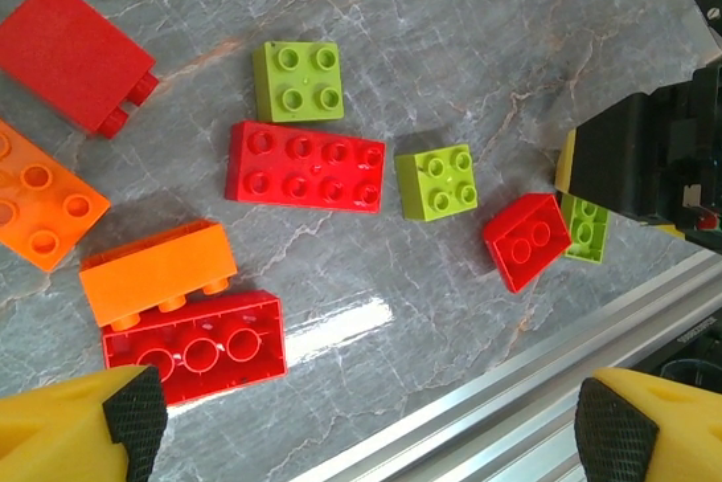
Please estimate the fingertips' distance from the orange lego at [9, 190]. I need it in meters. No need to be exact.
0.15 m
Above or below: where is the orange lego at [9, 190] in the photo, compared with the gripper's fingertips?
above
